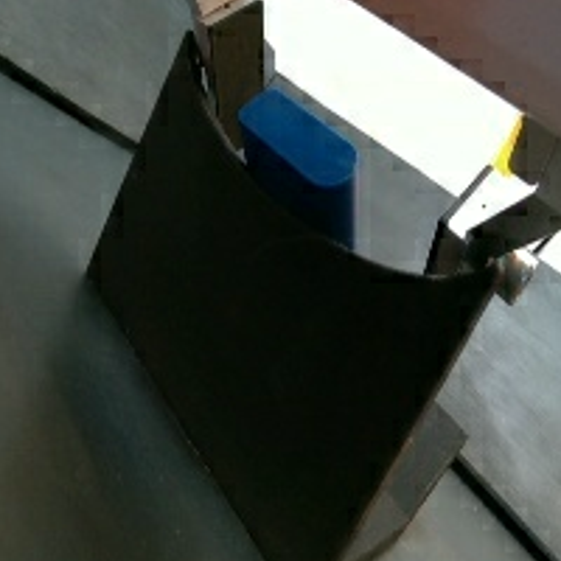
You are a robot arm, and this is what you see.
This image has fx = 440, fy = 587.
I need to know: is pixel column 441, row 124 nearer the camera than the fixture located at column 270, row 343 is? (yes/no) no
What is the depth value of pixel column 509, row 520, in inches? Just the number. 10.7
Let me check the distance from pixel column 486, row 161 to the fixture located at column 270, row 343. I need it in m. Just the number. 0.505
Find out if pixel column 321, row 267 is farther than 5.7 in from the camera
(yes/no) no
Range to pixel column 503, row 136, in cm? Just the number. 52.9
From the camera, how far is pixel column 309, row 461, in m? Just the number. 0.107
